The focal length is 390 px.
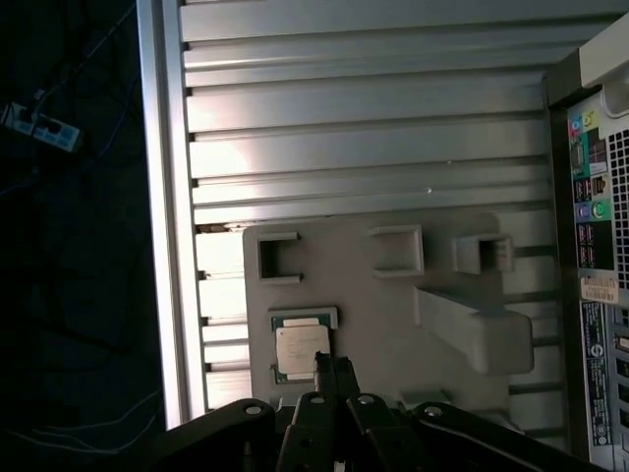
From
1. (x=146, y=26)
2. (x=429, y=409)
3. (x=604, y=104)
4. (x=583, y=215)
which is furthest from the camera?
(x=146, y=26)

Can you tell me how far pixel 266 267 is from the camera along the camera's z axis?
31.2cm

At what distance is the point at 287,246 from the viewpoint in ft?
1.073

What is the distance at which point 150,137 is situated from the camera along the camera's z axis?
0.331 meters

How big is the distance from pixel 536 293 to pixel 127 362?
1152mm

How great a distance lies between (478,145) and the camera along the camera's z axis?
33.3 cm

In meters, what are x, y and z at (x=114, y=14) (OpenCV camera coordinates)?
(-0.599, -0.693, 1.165)

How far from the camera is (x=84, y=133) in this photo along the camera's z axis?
1.158m

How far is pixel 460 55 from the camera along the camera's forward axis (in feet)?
1.093

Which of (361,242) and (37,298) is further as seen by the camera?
(37,298)

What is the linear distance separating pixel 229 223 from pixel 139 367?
1006 mm

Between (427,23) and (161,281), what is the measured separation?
0.318 m

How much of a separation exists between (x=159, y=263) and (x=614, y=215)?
353mm

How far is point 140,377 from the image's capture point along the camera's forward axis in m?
1.154

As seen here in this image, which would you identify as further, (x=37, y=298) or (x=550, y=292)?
(x=37, y=298)

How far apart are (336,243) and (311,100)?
0.124m

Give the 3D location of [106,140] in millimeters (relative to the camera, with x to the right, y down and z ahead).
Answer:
(-617, -310, 1158)

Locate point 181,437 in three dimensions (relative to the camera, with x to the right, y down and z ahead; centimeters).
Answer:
(-3.2, 4.8, 9.5)

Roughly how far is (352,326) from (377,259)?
6.1cm

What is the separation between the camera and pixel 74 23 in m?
1.166

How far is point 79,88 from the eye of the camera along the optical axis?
1161mm

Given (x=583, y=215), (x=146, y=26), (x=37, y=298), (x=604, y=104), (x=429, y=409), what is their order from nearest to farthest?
(x=429, y=409) → (x=604, y=104) → (x=583, y=215) → (x=146, y=26) → (x=37, y=298)

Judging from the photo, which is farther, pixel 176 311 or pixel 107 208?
pixel 107 208
